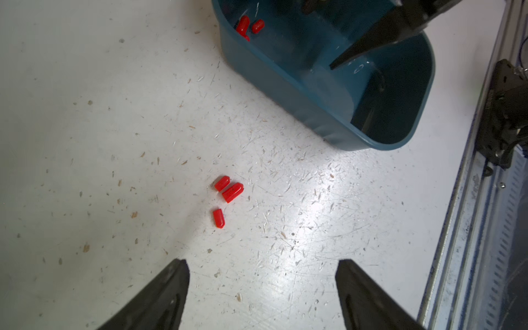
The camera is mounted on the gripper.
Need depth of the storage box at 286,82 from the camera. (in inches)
around 7.0 inches

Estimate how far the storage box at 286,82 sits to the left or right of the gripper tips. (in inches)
0.9 inches to the right

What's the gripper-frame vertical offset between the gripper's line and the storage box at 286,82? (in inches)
2.9 inches up

